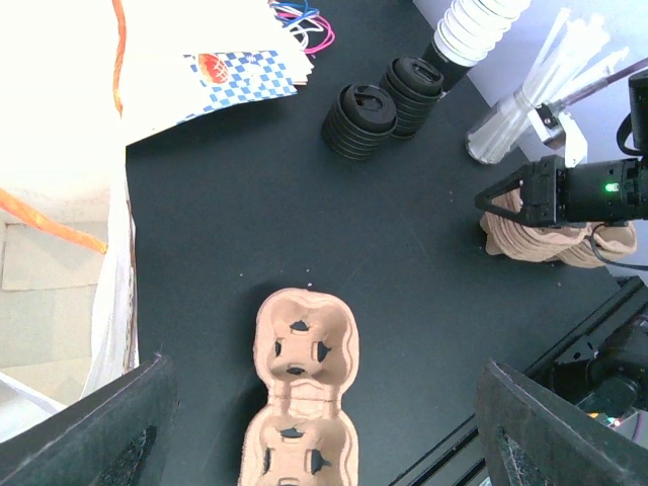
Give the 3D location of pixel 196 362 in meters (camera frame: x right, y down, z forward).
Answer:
(-0.127, 0.115, 0.389)

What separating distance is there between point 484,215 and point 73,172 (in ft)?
1.687

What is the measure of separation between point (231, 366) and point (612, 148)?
26.91 inches

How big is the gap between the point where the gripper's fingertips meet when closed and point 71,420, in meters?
0.053

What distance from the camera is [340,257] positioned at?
494 millimetres

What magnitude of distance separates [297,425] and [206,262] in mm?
193

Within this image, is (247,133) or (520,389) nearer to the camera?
(520,389)

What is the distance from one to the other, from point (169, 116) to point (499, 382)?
0.459 m

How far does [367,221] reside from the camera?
1.744 feet

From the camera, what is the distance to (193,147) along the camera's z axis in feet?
1.597

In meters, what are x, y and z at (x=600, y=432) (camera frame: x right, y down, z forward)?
(0.042, 0.029, 0.060)

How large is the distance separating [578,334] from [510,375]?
0.610 meters

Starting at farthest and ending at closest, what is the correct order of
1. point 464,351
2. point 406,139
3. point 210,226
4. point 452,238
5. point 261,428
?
point 406,139 → point 452,238 → point 464,351 → point 210,226 → point 261,428

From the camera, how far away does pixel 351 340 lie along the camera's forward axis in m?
0.406

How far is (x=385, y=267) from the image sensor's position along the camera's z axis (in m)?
0.511

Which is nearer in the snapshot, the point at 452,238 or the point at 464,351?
the point at 464,351

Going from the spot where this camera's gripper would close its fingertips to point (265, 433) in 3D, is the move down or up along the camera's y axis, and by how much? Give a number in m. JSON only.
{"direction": "down", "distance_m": 0.144}

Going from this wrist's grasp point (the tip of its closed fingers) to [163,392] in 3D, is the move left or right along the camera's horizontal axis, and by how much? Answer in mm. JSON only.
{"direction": "left", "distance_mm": 37}

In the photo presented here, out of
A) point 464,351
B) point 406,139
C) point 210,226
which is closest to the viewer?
point 210,226

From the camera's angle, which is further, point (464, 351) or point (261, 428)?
point (464, 351)

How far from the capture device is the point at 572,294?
0.611m

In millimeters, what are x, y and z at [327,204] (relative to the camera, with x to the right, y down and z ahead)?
(2, -54, 521)

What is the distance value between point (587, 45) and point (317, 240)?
41.6cm

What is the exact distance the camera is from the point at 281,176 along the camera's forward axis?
0.513 meters

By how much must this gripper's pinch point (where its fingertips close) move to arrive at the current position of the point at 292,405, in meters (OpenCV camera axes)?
(-0.031, 0.113, 0.265)

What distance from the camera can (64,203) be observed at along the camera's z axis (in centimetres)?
36.1

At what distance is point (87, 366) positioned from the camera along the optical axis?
1.165 ft
